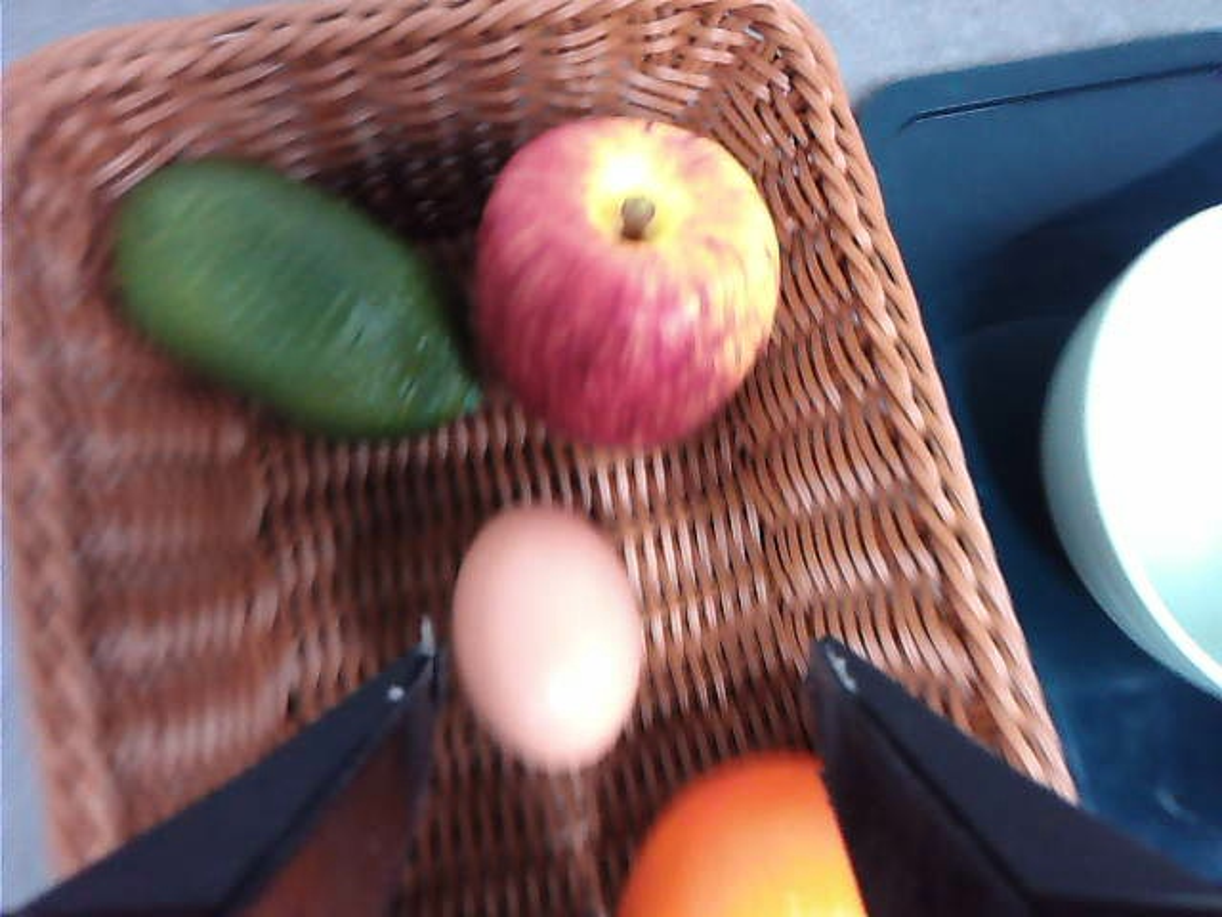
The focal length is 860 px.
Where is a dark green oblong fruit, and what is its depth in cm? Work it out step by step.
Location: (287, 298)
Edges: (250, 396), (351, 207)
Size in pixels = √((351 - 250)² + (396 - 207)²) = 214 px
Real size ≈ 4.8 cm
Depth = focal length × real size / size in pixels = 860 × 4.8 / 214 = 19.3 cm
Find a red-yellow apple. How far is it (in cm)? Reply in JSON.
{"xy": [627, 277], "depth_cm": 17.6}
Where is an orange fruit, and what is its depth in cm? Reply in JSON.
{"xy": [747, 851], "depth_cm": 17.7}
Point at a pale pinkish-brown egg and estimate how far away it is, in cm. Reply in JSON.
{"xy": [550, 635], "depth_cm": 19.4}
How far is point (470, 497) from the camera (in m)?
0.235
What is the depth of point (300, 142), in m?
0.214
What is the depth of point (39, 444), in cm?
17.1
